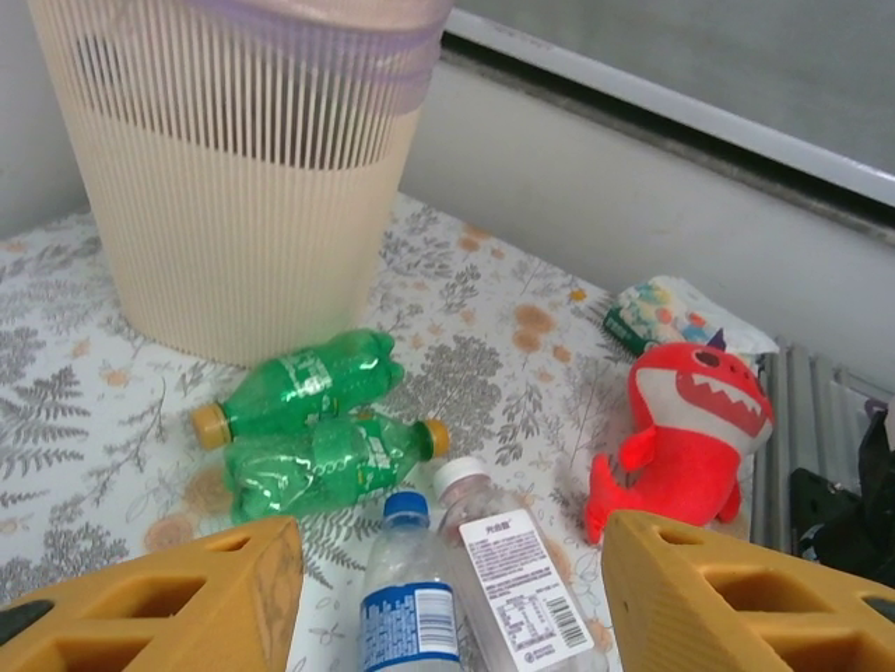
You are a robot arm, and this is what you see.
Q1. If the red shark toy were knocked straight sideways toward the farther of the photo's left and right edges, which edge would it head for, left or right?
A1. left

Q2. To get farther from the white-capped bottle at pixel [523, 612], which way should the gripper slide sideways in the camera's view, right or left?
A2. left

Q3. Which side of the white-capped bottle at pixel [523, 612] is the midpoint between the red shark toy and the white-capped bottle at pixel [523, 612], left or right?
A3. right

